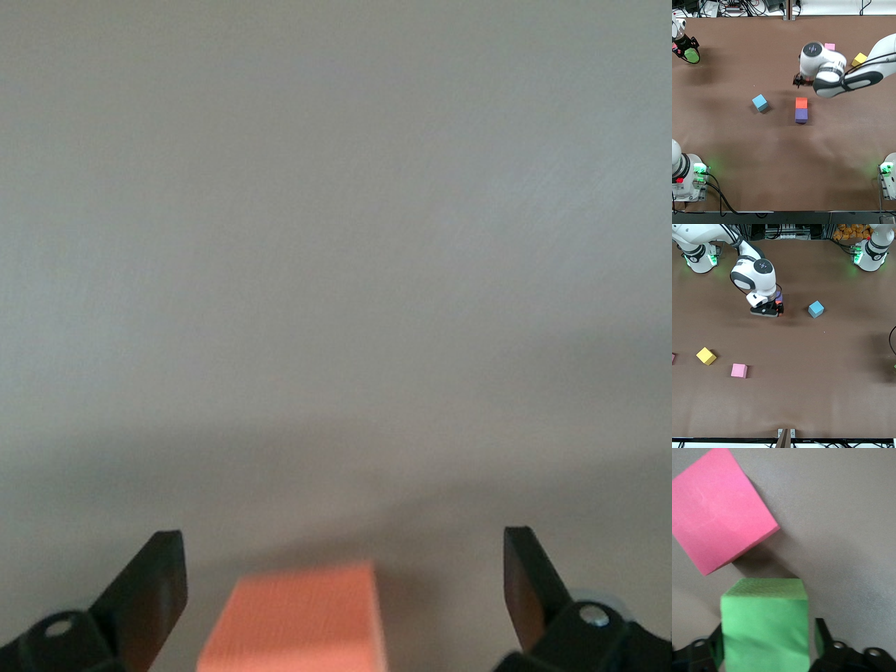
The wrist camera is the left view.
1. What do the fingertips have to move, sideways, up/down and forward/back, to reach the orange block at <291, 616>?
2.2 centimeters to the left / 4.7 centimeters down / 3.0 centimeters forward.
